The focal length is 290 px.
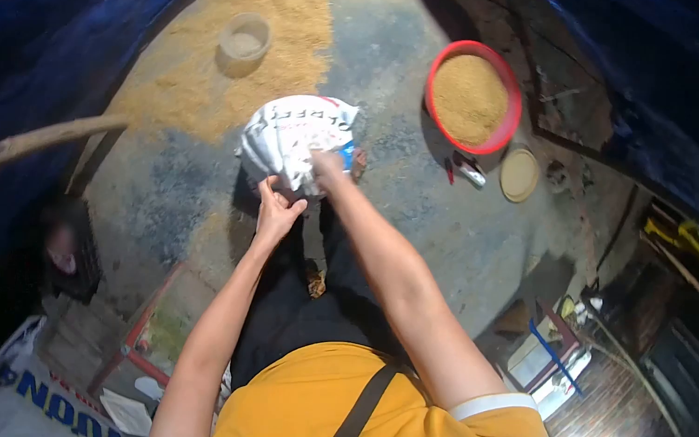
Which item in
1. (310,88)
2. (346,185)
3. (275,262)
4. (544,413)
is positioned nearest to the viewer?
(346,185)

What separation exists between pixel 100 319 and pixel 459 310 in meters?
2.080

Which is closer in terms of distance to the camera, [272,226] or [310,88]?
[272,226]

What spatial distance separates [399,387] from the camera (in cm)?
25.6

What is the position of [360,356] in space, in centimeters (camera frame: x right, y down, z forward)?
(1.7, 17.3, 33.3)

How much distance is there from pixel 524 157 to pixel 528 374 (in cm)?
166.4

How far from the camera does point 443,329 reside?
263 mm

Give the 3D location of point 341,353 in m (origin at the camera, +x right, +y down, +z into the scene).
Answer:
(-0.007, 0.174, 0.343)

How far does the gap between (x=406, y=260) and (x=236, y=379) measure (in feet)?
1.049

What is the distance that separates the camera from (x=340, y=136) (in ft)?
2.033

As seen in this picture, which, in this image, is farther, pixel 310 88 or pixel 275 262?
pixel 310 88

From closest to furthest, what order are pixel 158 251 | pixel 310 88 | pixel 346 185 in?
pixel 346 185
pixel 310 88
pixel 158 251

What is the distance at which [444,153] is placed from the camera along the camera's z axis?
1189 millimetres

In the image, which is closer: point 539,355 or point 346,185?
point 346,185

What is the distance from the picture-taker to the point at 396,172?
1.170 meters

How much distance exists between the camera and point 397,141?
1140mm

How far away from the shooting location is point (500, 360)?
6.079 ft

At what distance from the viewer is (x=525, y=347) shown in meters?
1.824

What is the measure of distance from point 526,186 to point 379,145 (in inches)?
33.57

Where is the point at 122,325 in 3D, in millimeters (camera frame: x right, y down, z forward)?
(-1269, 593, 1147)

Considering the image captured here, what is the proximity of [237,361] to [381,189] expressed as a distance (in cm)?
91.1

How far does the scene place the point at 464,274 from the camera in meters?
1.440

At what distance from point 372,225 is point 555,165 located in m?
1.536
